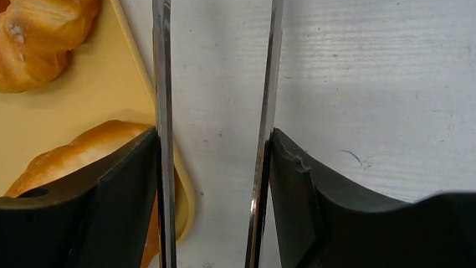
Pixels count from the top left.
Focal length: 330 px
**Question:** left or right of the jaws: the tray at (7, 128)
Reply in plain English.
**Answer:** The tray? left.

